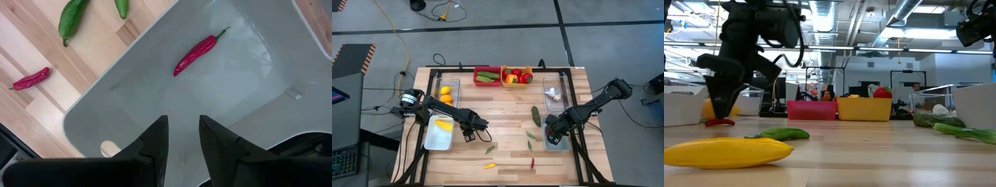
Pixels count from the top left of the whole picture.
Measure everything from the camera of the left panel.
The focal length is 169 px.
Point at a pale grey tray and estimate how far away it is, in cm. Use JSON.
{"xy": [249, 99], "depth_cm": 18.3}
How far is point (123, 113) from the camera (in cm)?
20.4
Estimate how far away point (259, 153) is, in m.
0.060
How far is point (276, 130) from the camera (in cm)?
15.2
